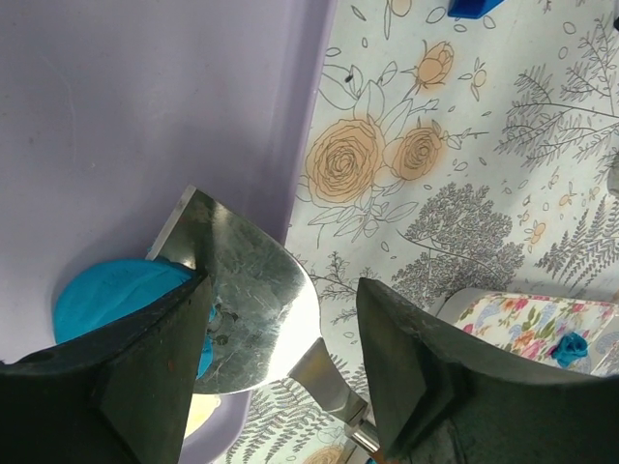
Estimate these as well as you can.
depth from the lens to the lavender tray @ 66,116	11.9 cm
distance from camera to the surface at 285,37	13.8 cm
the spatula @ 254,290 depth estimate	15.2 cm
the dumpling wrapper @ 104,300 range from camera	13.8 cm
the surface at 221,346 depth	16.0 cm
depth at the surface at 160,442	9.7 cm
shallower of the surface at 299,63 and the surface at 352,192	The surface at 299,63
